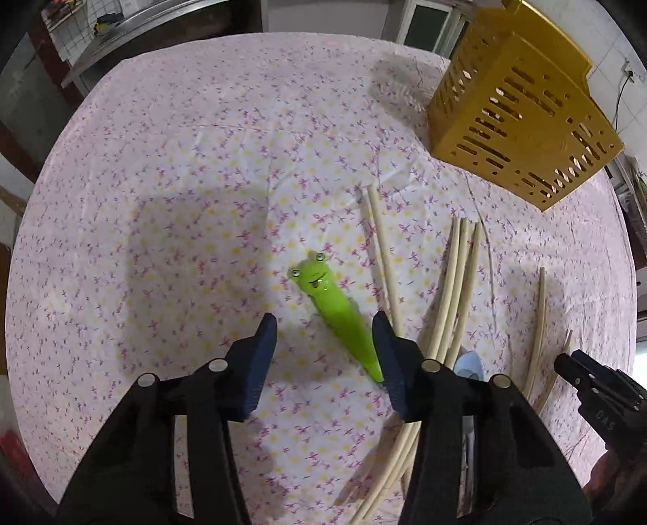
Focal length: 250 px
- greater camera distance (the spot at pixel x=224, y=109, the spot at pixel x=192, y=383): The spot at pixel x=224, y=109
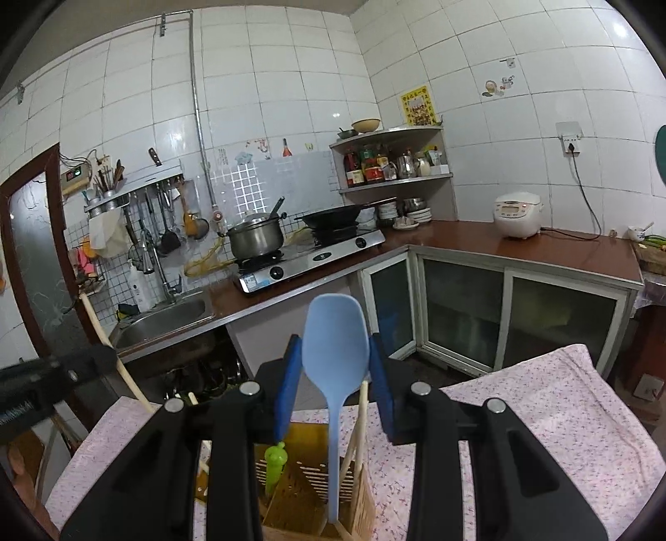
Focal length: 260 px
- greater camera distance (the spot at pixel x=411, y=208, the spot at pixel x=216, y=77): The spot at pixel x=411, y=208
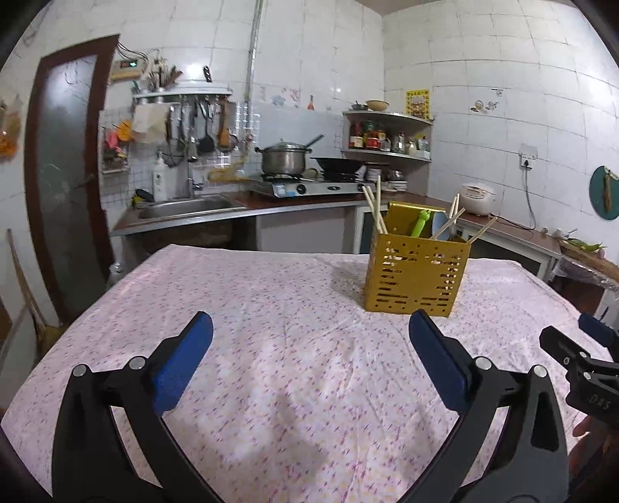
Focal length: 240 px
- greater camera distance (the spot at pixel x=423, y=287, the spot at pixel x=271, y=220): The spot at pixel x=271, y=220
